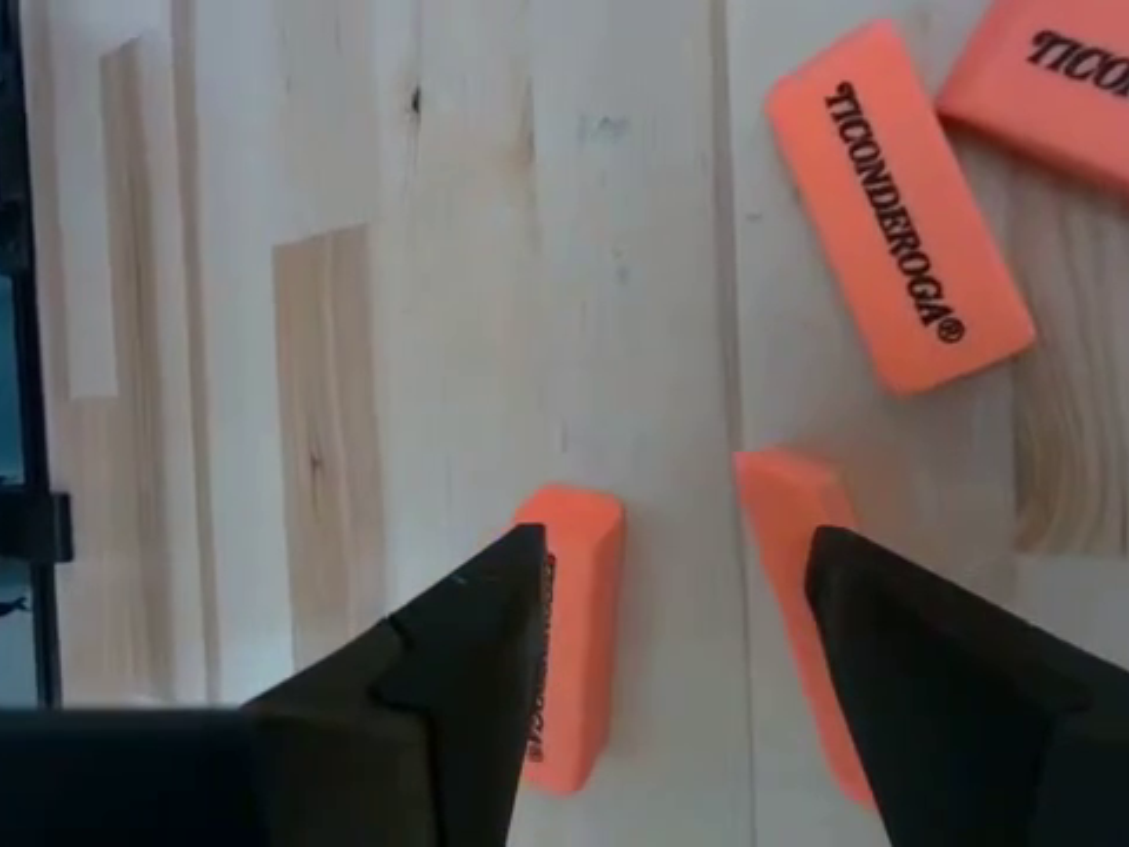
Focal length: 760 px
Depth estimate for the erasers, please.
0.113 meters
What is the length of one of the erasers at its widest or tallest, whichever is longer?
0.055 meters
